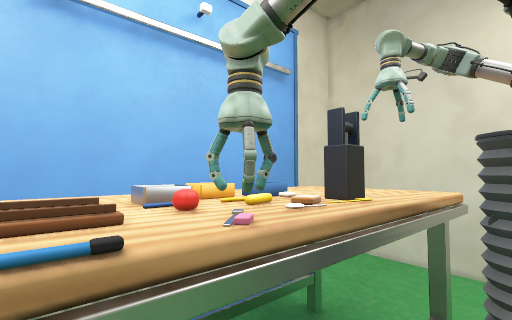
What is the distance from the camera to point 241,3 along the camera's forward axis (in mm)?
2080

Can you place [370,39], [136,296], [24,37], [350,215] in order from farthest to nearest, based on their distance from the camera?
[370,39] → [24,37] → [350,215] → [136,296]

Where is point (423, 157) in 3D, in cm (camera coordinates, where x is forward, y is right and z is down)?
(247.8, 156.4, -2.3)

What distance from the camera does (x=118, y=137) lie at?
1.490m

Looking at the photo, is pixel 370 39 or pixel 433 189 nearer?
pixel 433 189

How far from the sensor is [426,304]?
1.756 meters

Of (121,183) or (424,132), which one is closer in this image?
(121,183)

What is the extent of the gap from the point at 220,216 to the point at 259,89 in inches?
10.09

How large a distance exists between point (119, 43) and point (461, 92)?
265.1 cm

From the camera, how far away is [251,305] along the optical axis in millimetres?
1329

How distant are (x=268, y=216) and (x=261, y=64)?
0.934ft

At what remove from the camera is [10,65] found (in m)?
1.212

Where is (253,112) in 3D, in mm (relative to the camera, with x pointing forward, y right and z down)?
(409, -4, -73)

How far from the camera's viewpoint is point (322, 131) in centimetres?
319.8

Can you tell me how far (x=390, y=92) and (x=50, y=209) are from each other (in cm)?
298.4

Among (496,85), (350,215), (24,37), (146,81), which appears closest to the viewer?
(350,215)

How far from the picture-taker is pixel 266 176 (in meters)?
0.467

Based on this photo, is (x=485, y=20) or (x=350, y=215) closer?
(x=350, y=215)

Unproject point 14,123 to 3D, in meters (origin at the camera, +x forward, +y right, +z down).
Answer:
(1.213, -1.104, -0.167)

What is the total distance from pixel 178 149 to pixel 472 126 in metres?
2.364

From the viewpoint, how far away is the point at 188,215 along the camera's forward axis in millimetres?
538

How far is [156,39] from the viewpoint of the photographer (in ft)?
5.416

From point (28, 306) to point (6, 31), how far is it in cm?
152.5
